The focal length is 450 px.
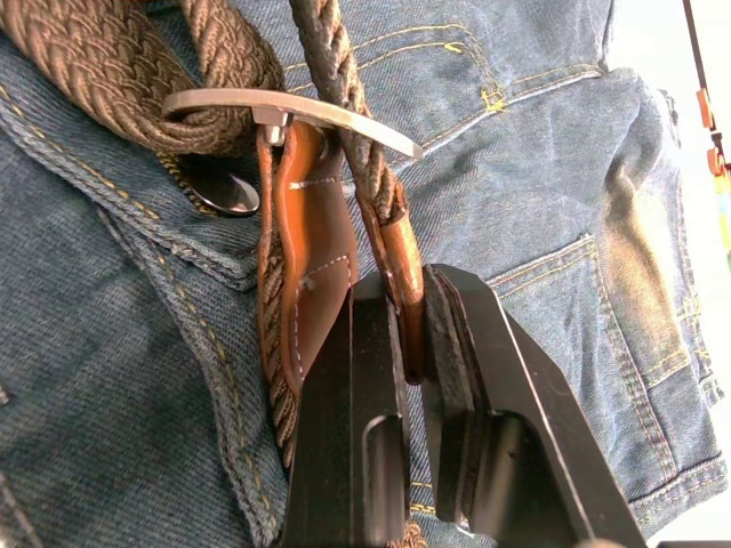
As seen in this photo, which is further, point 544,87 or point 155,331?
point 544,87

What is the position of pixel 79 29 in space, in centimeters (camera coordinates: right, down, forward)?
(-5.7, -4.8, 9.0)

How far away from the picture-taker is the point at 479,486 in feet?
0.211

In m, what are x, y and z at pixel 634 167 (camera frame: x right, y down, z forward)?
(0.171, -0.065, 0.282)

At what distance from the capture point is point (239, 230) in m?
0.106

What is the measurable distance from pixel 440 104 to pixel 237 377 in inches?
5.39

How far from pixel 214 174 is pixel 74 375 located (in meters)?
0.052

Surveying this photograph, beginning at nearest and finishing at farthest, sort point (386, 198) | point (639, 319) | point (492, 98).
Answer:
point (386, 198) < point (492, 98) < point (639, 319)

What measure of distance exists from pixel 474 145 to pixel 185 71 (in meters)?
0.125

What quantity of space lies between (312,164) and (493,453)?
6.1 cm

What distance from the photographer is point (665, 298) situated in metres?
0.278

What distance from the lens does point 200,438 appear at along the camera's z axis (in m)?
0.091

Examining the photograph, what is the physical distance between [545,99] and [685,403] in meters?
0.194

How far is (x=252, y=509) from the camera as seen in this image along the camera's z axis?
88 mm

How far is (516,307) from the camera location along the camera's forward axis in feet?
0.683

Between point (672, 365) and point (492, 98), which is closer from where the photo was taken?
point (492, 98)

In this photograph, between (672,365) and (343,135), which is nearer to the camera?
(343,135)

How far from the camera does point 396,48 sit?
17.3 centimetres

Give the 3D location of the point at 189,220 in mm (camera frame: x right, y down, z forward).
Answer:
(-39, -11, 101)

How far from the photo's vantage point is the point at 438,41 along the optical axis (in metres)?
0.186

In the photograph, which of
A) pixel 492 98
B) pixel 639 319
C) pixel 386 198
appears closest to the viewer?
pixel 386 198

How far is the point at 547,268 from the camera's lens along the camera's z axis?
0.743ft

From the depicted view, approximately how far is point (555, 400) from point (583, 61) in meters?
0.255
